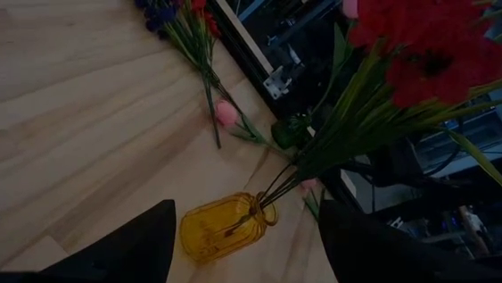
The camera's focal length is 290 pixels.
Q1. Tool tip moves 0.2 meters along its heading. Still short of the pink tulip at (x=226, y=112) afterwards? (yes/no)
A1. yes

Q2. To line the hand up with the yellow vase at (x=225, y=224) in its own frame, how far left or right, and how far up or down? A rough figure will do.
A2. 1 centimeter left and 11 centimeters down

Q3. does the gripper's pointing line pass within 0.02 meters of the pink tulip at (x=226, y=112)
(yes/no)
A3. no

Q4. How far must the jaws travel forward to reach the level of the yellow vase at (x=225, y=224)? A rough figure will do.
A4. 17 centimeters

